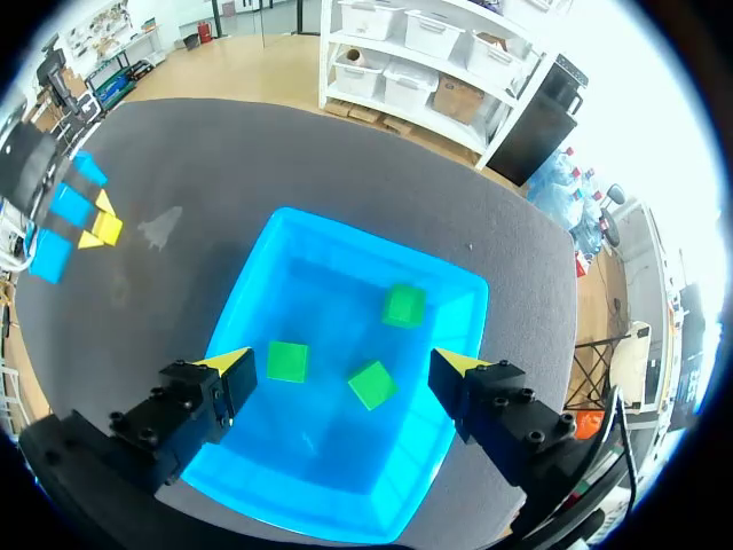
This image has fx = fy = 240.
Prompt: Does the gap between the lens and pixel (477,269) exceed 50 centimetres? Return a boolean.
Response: false

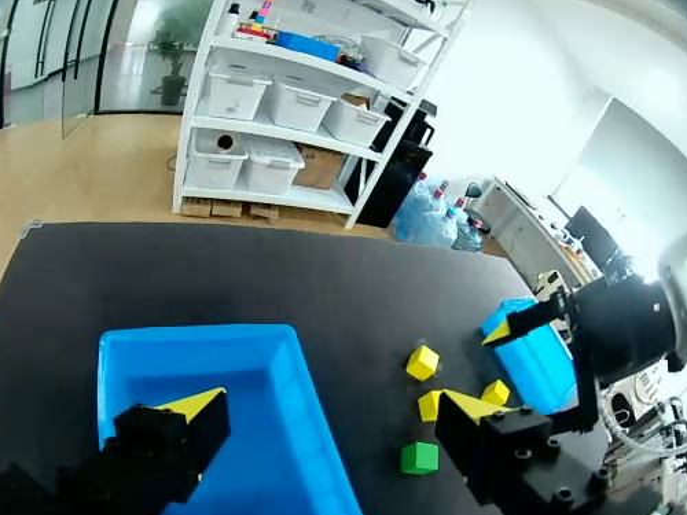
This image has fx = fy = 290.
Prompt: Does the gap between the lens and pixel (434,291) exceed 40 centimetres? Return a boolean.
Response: true

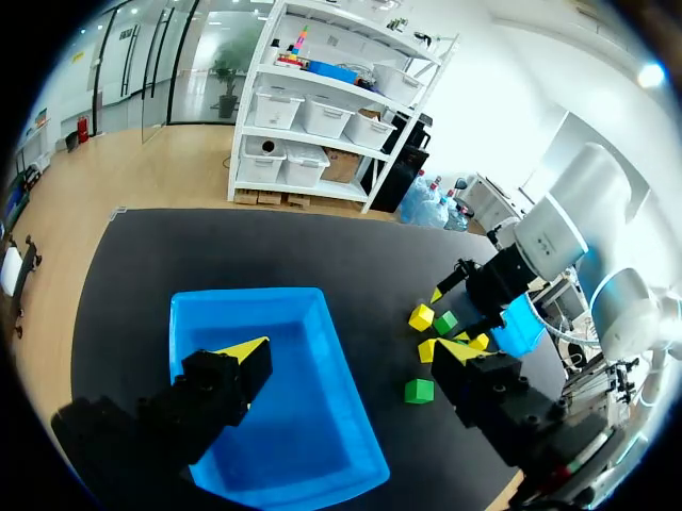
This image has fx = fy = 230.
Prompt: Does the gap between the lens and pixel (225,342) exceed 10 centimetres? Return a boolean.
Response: true

